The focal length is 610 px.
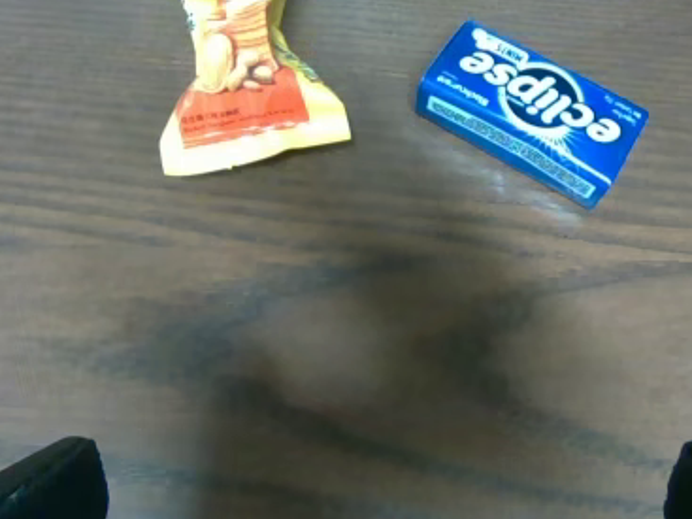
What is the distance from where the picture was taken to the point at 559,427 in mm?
192

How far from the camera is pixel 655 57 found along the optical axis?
248mm

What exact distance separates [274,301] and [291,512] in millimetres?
67

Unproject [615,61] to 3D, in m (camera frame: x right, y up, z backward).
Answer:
(0.112, 0.082, -0.247)

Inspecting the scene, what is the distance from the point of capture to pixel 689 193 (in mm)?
223

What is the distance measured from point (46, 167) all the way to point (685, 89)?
0.826 ft

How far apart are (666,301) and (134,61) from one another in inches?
8.71

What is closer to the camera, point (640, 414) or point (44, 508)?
point (44, 508)

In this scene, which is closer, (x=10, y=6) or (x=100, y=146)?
(x=100, y=146)

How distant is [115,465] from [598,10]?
0.841ft

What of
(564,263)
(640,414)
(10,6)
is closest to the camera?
(640,414)

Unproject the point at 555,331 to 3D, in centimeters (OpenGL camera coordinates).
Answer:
(7.1, -2.4, -20.4)

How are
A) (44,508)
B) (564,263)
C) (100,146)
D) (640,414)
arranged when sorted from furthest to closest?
(100,146), (564,263), (640,414), (44,508)

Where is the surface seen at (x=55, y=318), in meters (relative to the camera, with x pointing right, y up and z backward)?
(-0.096, -0.019, -0.209)

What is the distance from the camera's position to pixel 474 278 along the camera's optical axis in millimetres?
212

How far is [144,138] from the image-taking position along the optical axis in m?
0.235

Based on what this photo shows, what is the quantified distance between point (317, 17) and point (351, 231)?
0.325ft

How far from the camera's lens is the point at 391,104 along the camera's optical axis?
0.239 m

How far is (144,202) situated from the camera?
0.737 ft

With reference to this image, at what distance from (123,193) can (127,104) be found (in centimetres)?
3.9

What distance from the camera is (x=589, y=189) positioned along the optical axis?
210 millimetres

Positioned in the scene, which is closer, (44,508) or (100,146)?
(44,508)

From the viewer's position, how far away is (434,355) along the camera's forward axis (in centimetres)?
20.2
